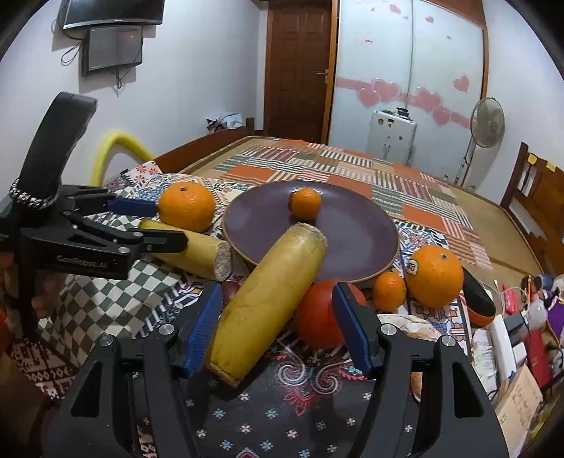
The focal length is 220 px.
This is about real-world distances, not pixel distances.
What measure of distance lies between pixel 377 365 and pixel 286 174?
838 millimetres

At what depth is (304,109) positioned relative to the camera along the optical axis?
2373 millimetres

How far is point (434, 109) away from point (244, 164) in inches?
71.45

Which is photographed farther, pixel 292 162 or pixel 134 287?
pixel 292 162

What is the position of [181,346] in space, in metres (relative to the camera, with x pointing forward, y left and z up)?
(0.068, 0.035, -0.042)

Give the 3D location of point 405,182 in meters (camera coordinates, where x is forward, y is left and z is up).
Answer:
(0.903, -0.627, 0.250)

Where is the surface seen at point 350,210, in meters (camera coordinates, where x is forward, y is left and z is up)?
(0.273, -0.098, 0.031)

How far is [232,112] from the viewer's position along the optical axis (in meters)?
2.087

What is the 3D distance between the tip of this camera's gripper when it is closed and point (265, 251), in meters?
0.080

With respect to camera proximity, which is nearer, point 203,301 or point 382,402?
point 382,402

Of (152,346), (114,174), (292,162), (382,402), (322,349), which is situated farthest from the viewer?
(114,174)

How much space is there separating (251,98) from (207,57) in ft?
3.343

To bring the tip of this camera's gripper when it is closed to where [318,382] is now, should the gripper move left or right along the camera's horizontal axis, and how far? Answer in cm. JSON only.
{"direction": "right", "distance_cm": 2.7}

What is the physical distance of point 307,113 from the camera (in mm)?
2396

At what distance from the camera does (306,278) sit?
129 mm

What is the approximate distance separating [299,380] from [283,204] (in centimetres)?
21.4

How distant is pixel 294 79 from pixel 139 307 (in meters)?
2.843

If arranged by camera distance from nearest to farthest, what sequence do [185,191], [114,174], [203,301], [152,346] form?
[152,346]
[203,301]
[185,191]
[114,174]

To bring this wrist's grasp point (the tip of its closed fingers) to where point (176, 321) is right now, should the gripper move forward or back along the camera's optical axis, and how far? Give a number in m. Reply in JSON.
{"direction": "back", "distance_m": 0.050}

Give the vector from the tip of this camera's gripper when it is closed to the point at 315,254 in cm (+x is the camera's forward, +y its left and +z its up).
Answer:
(0.7, -2.4, 2.3)

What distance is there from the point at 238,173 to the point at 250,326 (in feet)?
2.648

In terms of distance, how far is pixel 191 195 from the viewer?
0.215 meters

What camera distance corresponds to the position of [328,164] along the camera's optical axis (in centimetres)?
97.0

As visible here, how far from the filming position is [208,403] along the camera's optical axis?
0.102m

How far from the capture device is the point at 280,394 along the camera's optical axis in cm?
11.1

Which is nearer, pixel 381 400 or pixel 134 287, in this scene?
pixel 381 400

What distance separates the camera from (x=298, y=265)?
0.128m
